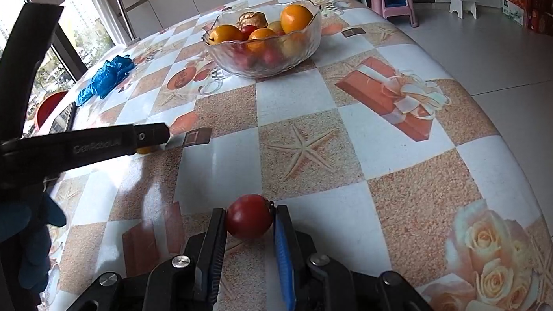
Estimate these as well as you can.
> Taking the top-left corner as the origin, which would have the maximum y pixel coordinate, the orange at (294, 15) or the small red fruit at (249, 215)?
The small red fruit.
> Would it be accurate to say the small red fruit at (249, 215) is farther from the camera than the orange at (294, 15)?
No.
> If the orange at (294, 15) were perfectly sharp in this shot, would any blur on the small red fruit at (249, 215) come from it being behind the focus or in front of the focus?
In front of the focus.
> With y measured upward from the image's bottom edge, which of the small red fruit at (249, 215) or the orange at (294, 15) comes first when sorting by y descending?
The orange.
